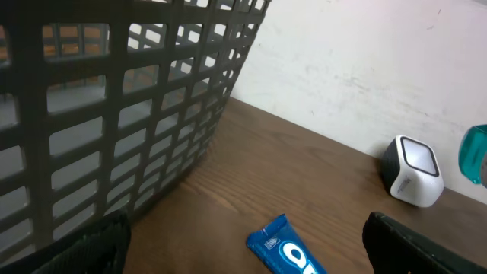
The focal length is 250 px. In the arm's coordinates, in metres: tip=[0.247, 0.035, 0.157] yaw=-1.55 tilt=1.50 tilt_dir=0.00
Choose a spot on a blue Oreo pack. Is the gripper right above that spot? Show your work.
Blue Oreo pack: at (275, 243)
Where the gripper would land: below the picture
Offset right in the picture ≈ 0.083 m
Offset up in the picture ≈ 0.111 m
Picture right, in the arm's axes = (cos(yaw), sin(yaw)) = (cos(-1.55), sin(-1.55)) = (0.021, -1.000)
Picture up, in the arm's axes = (-sin(yaw), cos(yaw)) = (1.000, 0.021)
Move = offset right × picture right + offset up × picture up = 0.083 × (0.021, -1.000) + 0.111 × (1.000, 0.021) = (0.113, -0.081) m
Goal = tip + move = (0.247, 0.035) + (0.113, -0.081) = (0.360, -0.046) m
Length of the move = √(0.113² + (-0.081)²) = 0.139 m
Lined up (within 0.02 m)? 0.139 ≥ 0.02, so no
